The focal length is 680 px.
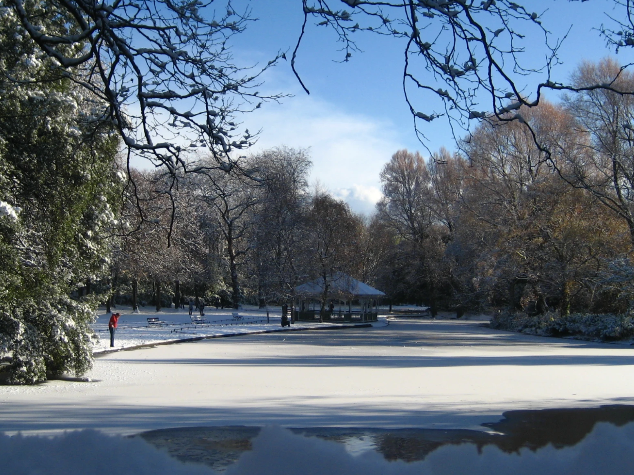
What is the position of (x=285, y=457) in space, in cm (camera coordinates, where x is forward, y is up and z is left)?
(292, -96, 13)

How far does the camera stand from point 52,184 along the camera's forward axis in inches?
564

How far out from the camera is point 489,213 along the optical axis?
136 ft

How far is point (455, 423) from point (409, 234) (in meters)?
55.5

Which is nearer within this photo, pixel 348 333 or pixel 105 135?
pixel 105 135

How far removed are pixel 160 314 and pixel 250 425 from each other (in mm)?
44049

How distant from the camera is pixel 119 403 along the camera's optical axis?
1148 centimetres

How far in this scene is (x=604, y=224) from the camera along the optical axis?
35.5 m

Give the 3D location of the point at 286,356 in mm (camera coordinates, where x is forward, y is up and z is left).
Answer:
(21875, -3868, 992)

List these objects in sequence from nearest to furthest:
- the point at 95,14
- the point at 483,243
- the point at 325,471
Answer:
the point at 325,471
the point at 95,14
the point at 483,243

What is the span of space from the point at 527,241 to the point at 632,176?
7.84 metres

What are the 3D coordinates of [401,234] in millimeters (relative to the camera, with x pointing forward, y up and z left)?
(65274, 292, -8056)

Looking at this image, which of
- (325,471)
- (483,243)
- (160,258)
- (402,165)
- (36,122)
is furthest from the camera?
(402,165)

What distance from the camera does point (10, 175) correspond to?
45.9 feet

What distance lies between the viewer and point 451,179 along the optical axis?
48.2 meters

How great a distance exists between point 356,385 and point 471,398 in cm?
269

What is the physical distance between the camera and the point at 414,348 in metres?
26.4

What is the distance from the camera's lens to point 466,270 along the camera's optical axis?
4572cm

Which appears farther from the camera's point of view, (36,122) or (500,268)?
(500,268)

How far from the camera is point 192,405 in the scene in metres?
11.2

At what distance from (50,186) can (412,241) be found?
51.4 metres

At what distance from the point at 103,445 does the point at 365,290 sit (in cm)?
4868

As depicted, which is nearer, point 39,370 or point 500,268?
point 39,370
